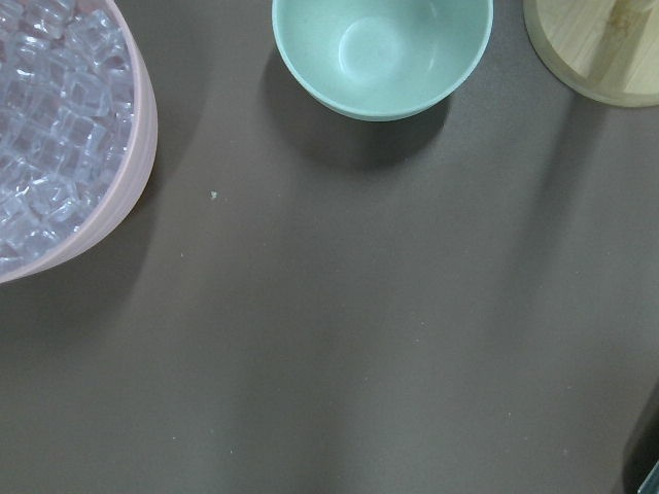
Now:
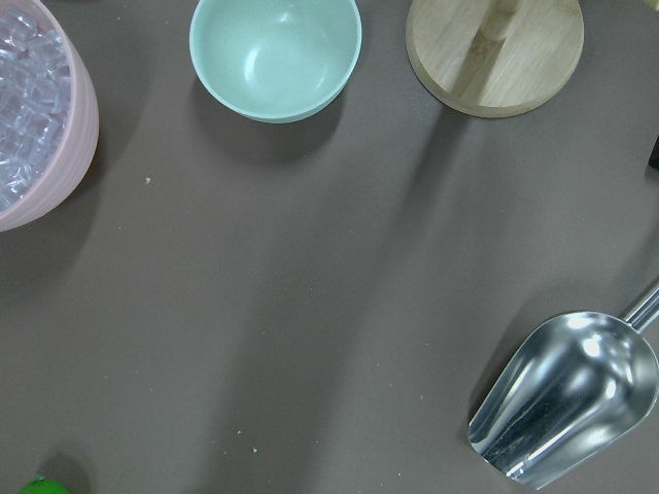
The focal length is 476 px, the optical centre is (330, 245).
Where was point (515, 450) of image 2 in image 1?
out of view
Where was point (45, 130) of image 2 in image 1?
[89, 137]
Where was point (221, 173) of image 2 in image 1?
[305, 183]
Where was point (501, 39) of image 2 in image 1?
[647, 10]
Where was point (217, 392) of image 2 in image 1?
[314, 453]
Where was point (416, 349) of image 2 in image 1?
[556, 393]
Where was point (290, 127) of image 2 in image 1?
[387, 124]
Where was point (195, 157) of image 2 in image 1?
[270, 165]
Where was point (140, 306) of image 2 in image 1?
[213, 349]
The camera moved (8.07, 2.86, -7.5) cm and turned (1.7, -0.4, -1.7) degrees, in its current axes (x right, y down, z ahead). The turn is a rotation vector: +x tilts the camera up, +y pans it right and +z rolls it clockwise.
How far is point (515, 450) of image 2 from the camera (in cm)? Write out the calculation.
Same point in image 1: out of view, so can't triangulate
Depth ≈ 36.6 cm
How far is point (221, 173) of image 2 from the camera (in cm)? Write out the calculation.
Same point in image 1: (305, 183)
Lens distortion: small
With the camera's turn undone = (305, 183) rotated by (-1.7, 0.4, 1.7) degrees = (310, 197)
Disparity in x = 310 − 221 = 89 px
Pixels from centre = 310 − 330 = -20 px
Depth = (focal length × move right − pixels from centre × move ahead) ÷ disparity = (476 × 8.07 − (-20) × (-7.5)) ÷ 89 = (3841.32 − 150) ÷ 89 = 3691.32 ÷ 89 = 41.5 cm
